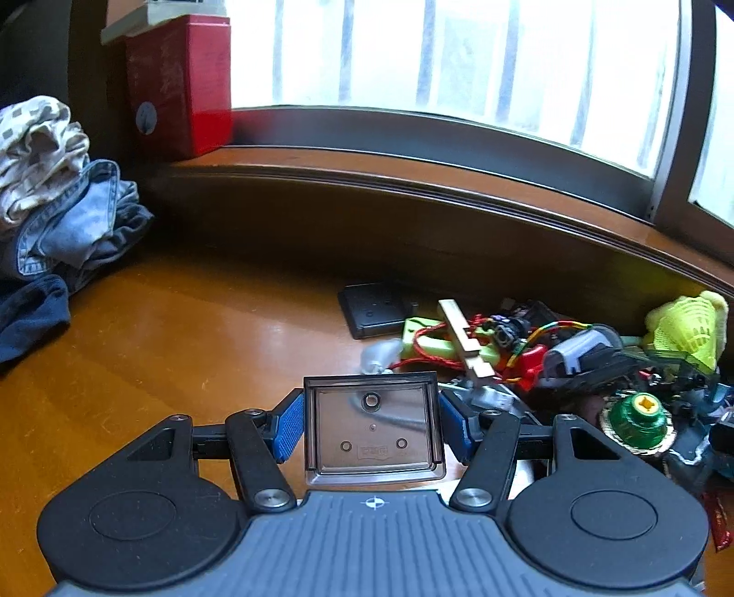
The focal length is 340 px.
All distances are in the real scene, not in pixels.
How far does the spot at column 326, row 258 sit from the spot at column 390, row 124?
18.4 centimeters

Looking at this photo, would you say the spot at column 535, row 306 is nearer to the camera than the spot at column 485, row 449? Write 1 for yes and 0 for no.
0

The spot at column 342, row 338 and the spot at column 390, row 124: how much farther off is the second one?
10.1 centimeters

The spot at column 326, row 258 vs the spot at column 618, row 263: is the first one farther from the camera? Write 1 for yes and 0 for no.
1

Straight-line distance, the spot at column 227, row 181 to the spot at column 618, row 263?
37.0 centimeters

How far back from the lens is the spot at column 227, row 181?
30.2 centimeters

